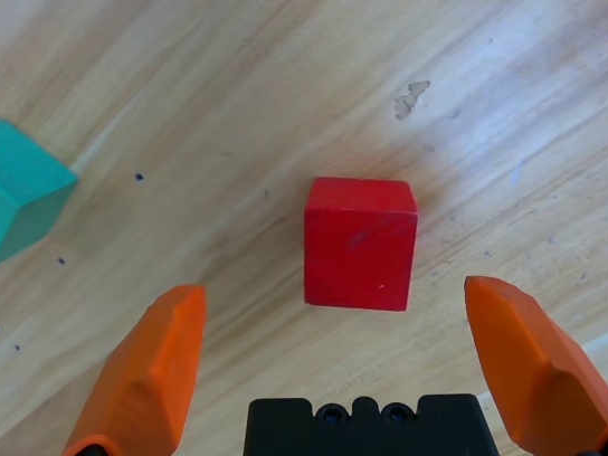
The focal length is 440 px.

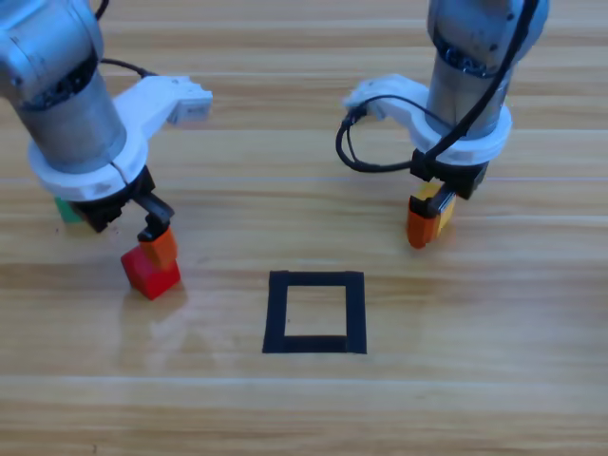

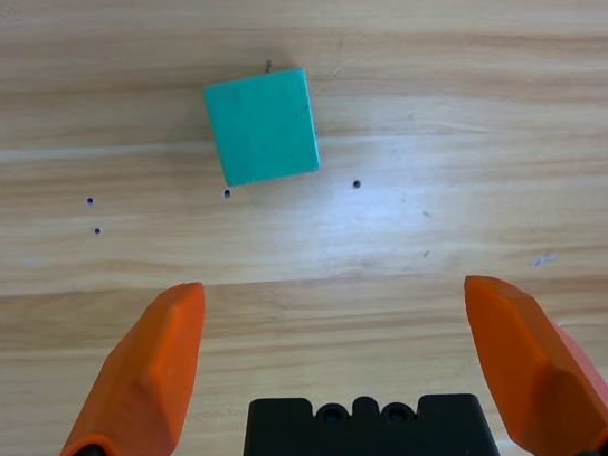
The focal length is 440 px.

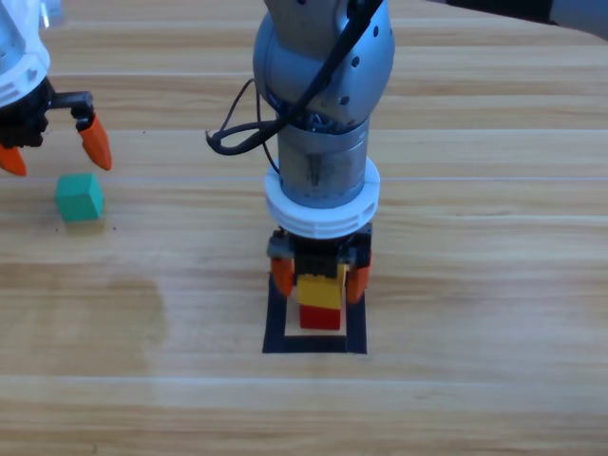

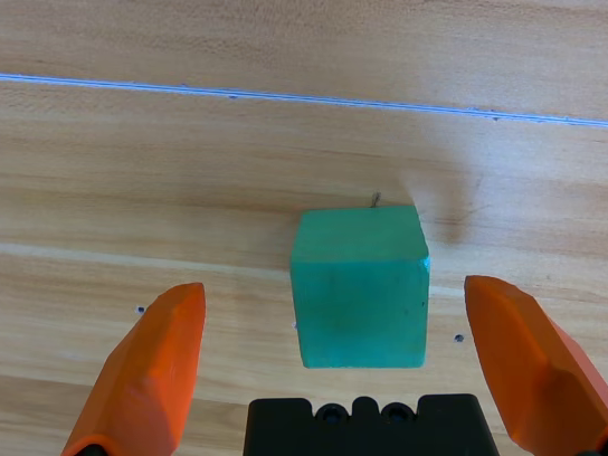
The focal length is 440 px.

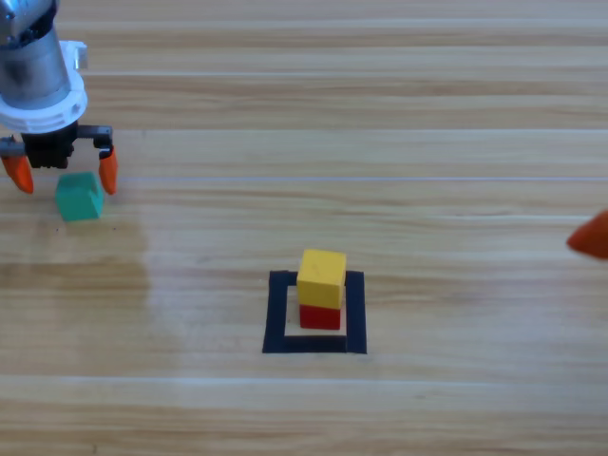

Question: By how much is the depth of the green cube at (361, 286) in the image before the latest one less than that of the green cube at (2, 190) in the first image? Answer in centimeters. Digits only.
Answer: 3.7

